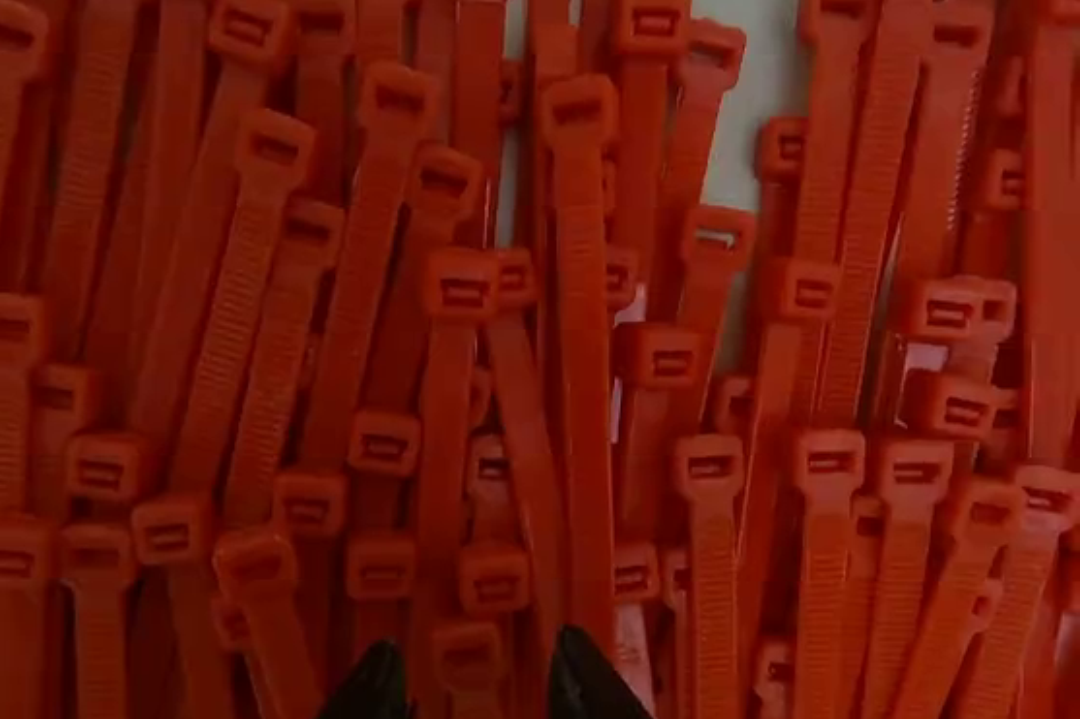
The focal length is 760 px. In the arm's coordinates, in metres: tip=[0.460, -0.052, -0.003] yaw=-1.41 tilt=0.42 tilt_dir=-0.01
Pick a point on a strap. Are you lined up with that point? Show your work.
Strap: at (828, 468)
Spot straight below the gripper: (477, 660)
Offset right in the image ≈ 0.047 m
Offset up in the image ≈ 0.025 m
Image right, in the arm's axes = (cos(yaw), sin(yaw)) = (cos(-1.41), sin(-1.41)) = (0.160, -0.987)
Image up, in the arm's axes = (-sin(yaw), cos(yaw)) = (0.987, 0.160)
Move = offset right × image right + offset up × image up = 0.047 × (0.160, -0.987) + 0.025 × (0.987, 0.160) = (0.032, -0.042) m
New position = tip + move = (0.460, -0.052) + (0.032, -0.042) = (0.492, -0.094) m
Length of the move = √(0.032² + (-0.042)²) = 0.053 m
Lined up (within 0.02 m)? 0.053 ≥ 0.02, so no
